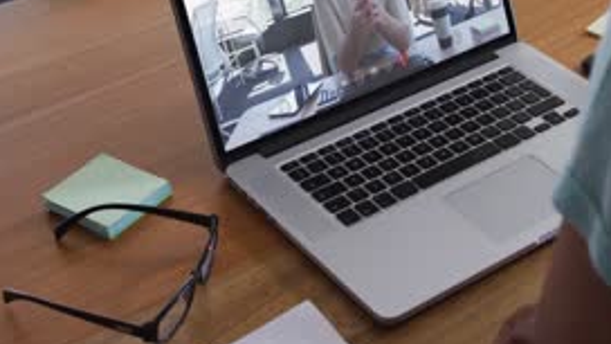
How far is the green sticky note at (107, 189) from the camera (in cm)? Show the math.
Edge pixels: (42, 196), (172, 189)
Real span: about 12.6 cm
Span in pixels = sqrt((172 - 42)^2 + (196 - 189)^2) = 130 px
Focal length: about 1070 px
Distance = focal length * real span / span in pixels = 1070 * 12.6 / 130 = 103.7 cm
